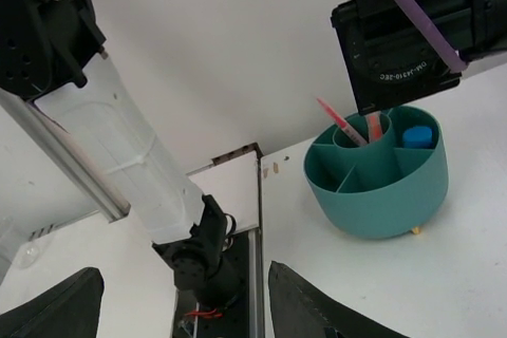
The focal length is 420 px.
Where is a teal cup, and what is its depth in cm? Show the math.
Pixel: (379, 190)
Endpoints: (315, 196), (445, 157)
Span in the image = √((445 - 315)² + (196 - 157)²) = 136 px
Real span ≈ 13.7 cm
Depth = focal length × real span / span in the image = 420 × 13.7 / 136 = 42.3 cm
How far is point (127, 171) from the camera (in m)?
0.397
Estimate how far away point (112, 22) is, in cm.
64.1
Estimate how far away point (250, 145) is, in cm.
76.3
